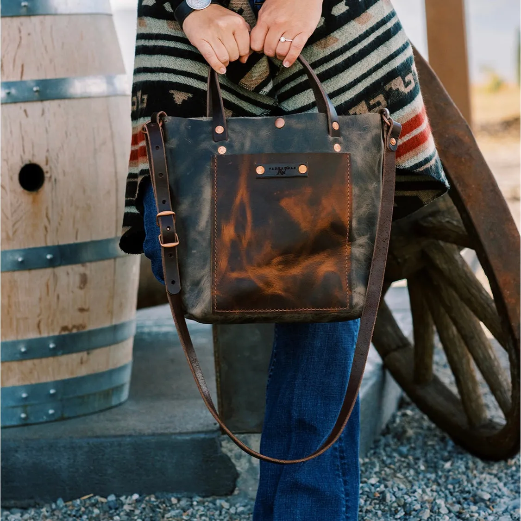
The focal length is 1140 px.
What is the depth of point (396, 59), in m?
1.792
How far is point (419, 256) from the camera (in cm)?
254.9
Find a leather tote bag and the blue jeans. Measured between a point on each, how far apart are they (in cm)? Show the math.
Leather tote bag: pixel (274, 222), depth ≈ 162.5 cm
Blue jeans: pixel (299, 414), depth ≈ 177.5 cm
Offset in the image plane ≈ 29.6 cm
Depth offset = 177.5 - 162.5 = 15.0 cm
Distance = √(offset in the image plane² + depth offset²) = √(29.6² + 15.0²) = 33.2 cm
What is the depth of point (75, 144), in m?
2.445
